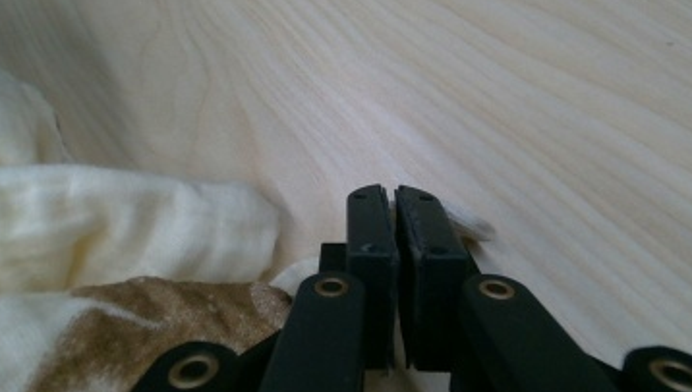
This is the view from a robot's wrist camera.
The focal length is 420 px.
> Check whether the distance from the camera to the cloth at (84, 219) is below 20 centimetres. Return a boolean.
true
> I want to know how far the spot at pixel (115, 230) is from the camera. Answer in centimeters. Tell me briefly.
10.0 centimetres, roughly.
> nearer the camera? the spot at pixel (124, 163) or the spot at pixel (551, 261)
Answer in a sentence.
The spot at pixel (551, 261) is the nearer one.
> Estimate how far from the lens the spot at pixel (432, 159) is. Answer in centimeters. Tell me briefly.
Close to 12.7 centimetres.
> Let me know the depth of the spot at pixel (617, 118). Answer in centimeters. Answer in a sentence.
It's 13.0 centimetres away.
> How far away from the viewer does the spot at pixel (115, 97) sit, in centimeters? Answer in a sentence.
I'd say 14.6 centimetres.
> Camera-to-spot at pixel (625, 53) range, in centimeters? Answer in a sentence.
The depth is 14.1 centimetres.
